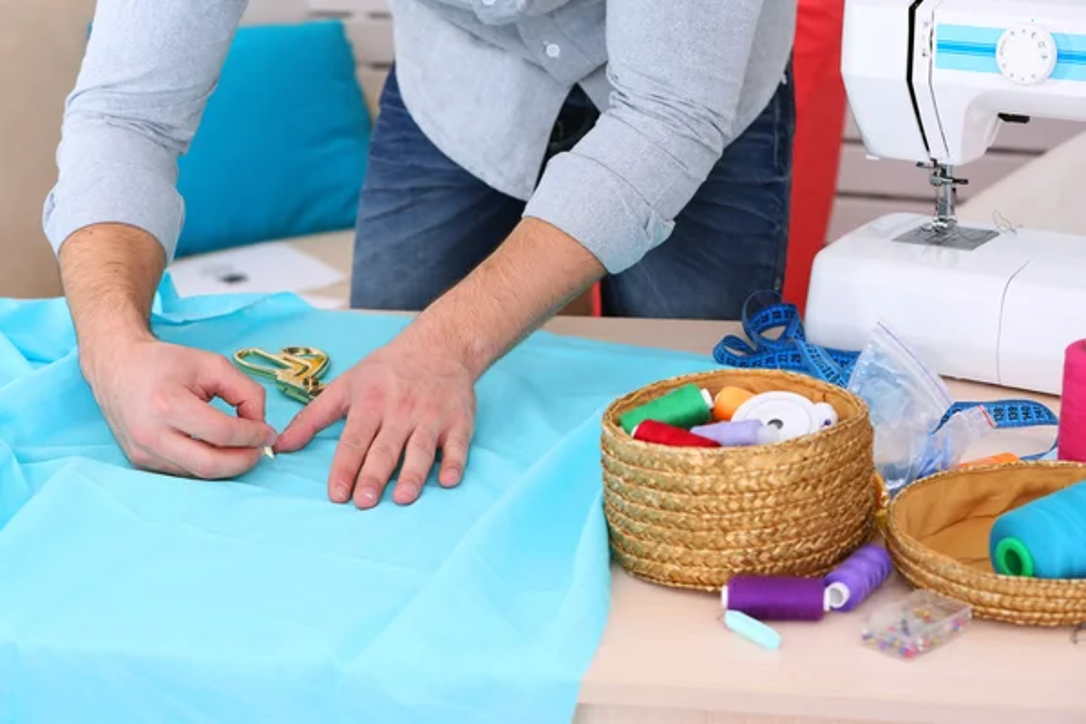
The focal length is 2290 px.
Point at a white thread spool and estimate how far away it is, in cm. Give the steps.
Location: (788, 413)
Edge pixels: (737, 409), (837, 419)
Apparent span = √((837 − 737)² + (419 − 409)²) = 100 px
Physical span ≈ 6.4 cm
Depth = focal length × physical span / apparent span = 2290 × 6.4 / 100 = 146.6 cm
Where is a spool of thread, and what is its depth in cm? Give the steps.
Location: (777, 598)
Edge pixels: (721, 594), (828, 601)
Apparent span = √((828 − 721)² + (601 − 594)²) = 107 px
Physical span ≈ 6.4 cm
Depth = focal length × physical span / apparent span = 2290 × 6.4 / 107 = 137.0 cm
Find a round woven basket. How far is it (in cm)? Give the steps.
Location: (739, 493)
Edge pixels: (605, 511), (873, 475)
Apparent span = √((873 − 605)² + (511 − 475)²) = 270 px
Physical span ≈ 16.6 cm
Depth = focal length × physical span / apparent span = 2290 × 16.6 / 270 = 140.8 cm
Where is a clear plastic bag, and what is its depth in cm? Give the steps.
Location: (911, 413)
Edge pixels: (871, 335), (943, 469)
Apparent span = √((943 − 871)² + (469 − 335)²) = 152 px
Physical span ≈ 10.6 cm
Depth = focal length × physical span / apparent span = 2290 × 10.6 / 152 = 159.7 cm
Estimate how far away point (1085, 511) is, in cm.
135.8
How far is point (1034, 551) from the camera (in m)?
1.359
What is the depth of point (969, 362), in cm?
177.4
